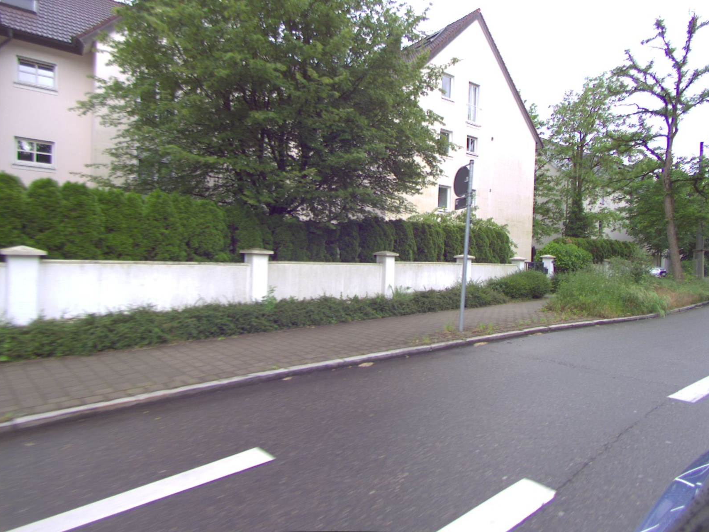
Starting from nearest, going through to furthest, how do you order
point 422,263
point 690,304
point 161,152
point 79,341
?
point 79,341, point 161,152, point 422,263, point 690,304

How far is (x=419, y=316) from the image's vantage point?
10244 mm

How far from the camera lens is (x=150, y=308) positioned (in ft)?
23.0

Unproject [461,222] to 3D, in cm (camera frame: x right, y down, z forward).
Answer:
(374, -147, 1561)

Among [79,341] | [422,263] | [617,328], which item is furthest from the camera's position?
[422,263]

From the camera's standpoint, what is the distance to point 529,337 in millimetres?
8596

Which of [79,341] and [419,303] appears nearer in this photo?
[79,341]

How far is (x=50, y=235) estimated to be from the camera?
21.4 feet

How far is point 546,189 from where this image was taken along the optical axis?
1384 inches

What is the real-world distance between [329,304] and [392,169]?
15.1 ft

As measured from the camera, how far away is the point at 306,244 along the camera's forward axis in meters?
10.2

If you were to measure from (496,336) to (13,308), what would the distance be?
7773 millimetres

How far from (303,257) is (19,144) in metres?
15.1

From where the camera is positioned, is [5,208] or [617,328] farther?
[617,328]

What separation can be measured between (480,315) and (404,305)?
1.80 m

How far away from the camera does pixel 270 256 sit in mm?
9703

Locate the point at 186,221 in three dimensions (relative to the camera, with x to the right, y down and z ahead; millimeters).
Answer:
(-3178, -800, 8185)

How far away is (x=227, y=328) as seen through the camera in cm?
744

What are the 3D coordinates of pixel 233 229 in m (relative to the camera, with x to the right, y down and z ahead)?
(-2.57, -0.75, 9.25)

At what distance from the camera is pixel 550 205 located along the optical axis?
32.7m

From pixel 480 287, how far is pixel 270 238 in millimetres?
6978

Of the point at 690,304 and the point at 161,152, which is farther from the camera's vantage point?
the point at 690,304

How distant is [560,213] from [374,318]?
28.2 meters
